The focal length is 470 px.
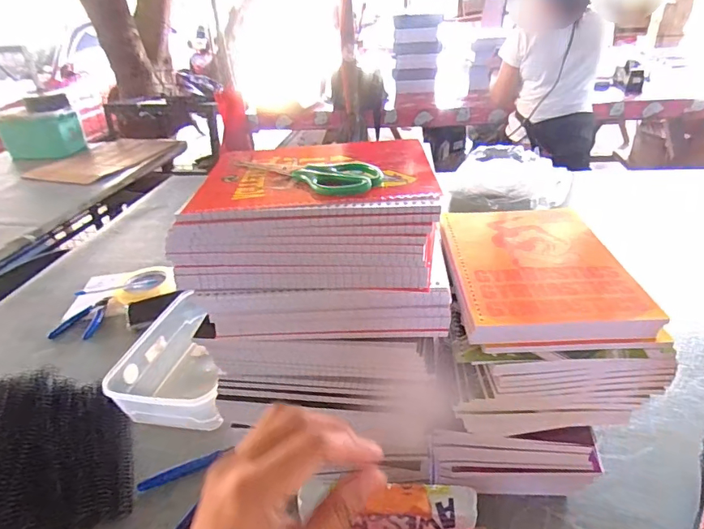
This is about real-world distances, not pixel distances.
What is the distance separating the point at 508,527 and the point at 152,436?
0.497 metres

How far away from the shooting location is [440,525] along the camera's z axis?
0.371 metres

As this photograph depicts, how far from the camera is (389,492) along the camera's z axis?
1.270 feet

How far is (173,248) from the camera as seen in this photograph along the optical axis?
1.194ft

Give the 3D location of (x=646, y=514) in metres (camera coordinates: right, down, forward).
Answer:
(0.301, 0.255, 0.460)

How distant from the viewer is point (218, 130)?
2686 mm

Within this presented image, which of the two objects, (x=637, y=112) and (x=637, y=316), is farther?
(x=637, y=112)

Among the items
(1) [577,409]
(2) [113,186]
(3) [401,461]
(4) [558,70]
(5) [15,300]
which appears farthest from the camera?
(2) [113,186]

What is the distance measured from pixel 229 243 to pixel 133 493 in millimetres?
370

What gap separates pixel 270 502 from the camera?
21.2 centimetres

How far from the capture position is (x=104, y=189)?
2.088m

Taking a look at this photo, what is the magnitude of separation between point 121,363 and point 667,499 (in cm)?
67.8

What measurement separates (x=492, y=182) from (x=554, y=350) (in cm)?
90.4

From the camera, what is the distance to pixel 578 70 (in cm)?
171.3

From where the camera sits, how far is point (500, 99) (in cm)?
206.9

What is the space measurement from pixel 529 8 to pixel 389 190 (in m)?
1.731

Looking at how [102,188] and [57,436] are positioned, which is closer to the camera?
[57,436]

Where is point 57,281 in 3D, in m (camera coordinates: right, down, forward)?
(-0.661, 0.039, 1.086)

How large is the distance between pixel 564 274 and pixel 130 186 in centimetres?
221.6

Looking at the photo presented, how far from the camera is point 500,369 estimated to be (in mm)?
361

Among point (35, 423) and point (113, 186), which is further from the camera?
point (113, 186)

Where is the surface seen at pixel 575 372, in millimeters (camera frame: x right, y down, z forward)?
(177, 85, 358)

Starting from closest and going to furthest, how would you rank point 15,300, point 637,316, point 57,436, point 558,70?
point 637,316 < point 57,436 < point 15,300 < point 558,70
